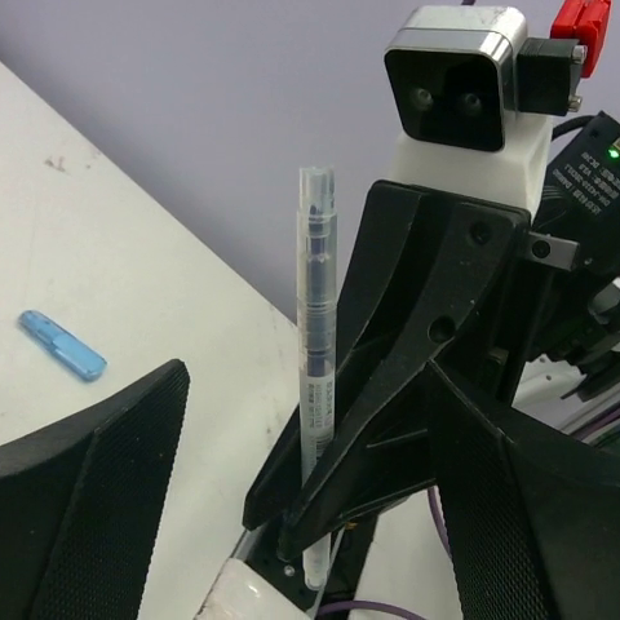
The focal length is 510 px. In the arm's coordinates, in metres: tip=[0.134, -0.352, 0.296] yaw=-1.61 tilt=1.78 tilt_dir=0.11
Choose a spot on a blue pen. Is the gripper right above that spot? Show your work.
Blue pen: at (67, 349)
Spot straight below the gripper: (299, 397)
Error right in the picture ≈ -0.077 m
Error up in the picture ≈ 0.245 m
Picture right, in the arm's axes = (cos(yaw), sin(yaw)) = (cos(-1.61), sin(-1.61)) = (-0.039, -0.999)
Picture up, in the arm's axes = (-sin(yaw), cos(yaw)) = (0.999, -0.039)
Move = error right × picture right + error up × picture up = -0.077 × (-0.039, -0.999) + 0.245 × (0.999, -0.039) = (0.248, 0.067) m
Goal = tip + move = (0.134, -0.352) + (0.248, 0.067) = (0.382, -0.285) m
Length of the move = √(0.248² + 0.067²) = 0.257 m
Lined up (within 0.02 m)? 0.257 ≥ 0.02, so no
